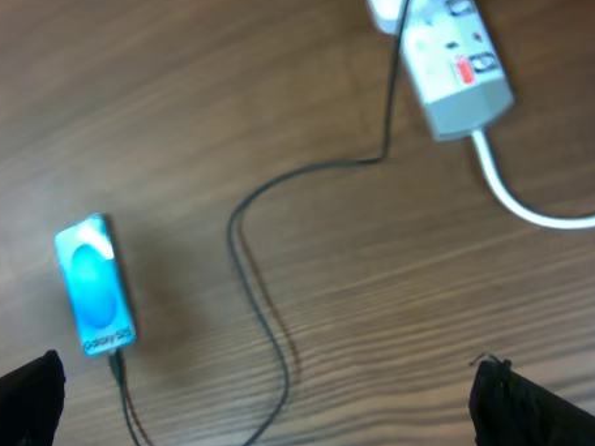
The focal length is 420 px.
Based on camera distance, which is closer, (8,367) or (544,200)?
(544,200)

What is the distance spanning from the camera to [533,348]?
356 millimetres

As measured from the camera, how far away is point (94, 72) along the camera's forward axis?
1.562 ft

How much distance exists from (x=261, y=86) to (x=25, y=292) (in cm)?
36.0

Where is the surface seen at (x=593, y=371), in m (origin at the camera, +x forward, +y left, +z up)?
(0.346, -0.231, -0.116)

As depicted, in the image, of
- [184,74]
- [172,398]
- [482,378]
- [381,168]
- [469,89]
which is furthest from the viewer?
[184,74]

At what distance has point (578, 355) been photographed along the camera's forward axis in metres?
0.349

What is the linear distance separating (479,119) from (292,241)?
192mm

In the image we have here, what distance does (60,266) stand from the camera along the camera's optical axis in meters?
0.460

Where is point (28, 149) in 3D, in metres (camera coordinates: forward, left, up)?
(0.489, 0.327, 0.090)

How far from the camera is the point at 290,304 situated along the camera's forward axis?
402 mm

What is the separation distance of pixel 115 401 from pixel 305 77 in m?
0.389

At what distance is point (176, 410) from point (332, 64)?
0.376 metres

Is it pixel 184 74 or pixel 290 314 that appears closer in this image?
pixel 290 314

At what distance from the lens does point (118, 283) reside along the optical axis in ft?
1.429

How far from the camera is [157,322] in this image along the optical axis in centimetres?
43.1

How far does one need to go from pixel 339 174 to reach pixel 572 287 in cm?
21.1

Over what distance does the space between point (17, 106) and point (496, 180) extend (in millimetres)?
540

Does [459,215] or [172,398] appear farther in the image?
[172,398]

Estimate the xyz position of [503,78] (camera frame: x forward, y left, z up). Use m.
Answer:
(0.364, -0.171, 0.120)

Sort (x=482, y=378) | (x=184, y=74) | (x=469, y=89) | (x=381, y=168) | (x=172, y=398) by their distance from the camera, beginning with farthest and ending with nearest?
(x=184, y=74), (x=172, y=398), (x=381, y=168), (x=469, y=89), (x=482, y=378)

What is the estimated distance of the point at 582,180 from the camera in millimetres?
357

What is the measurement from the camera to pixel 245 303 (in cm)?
41.2
